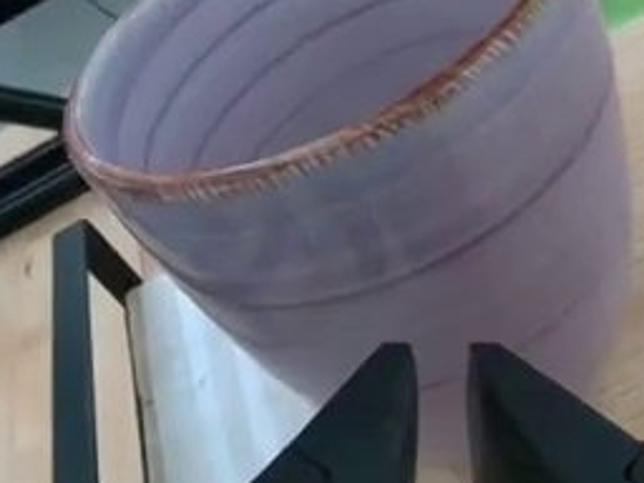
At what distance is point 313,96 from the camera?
0.186 m

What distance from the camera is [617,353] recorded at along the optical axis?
0.181m

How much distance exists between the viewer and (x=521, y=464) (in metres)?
0.079

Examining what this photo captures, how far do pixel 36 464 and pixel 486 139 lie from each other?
0.417m

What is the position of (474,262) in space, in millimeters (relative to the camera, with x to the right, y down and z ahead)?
(24, 3, 125)

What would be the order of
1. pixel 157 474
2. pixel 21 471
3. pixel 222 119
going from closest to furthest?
pixel 222 119 < pixel 157 474 < pixel 21 471

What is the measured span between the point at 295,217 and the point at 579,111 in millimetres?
49

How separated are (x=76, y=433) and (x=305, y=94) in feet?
0.310

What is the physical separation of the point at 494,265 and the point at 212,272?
0.144 ft

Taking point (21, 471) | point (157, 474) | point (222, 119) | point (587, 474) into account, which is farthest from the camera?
point (21, 471)

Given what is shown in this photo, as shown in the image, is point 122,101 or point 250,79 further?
point 250,79

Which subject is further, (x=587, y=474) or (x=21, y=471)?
(x=21, y=471)

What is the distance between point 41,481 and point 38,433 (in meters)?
0.035

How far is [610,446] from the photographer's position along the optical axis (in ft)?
0.240

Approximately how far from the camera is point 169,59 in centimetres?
16.6

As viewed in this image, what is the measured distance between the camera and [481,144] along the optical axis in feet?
0.372

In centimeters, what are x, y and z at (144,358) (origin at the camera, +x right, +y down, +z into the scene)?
(-5.3, 3.5, 24.9)

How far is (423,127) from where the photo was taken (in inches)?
4.24

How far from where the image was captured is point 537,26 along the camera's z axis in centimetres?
11.1

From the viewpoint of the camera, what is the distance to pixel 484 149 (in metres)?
0.114

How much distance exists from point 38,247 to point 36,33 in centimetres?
48.8

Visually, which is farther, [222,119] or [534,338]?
[222,119]

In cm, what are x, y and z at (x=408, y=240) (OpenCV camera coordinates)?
(1.3, 0.0, 11.9)
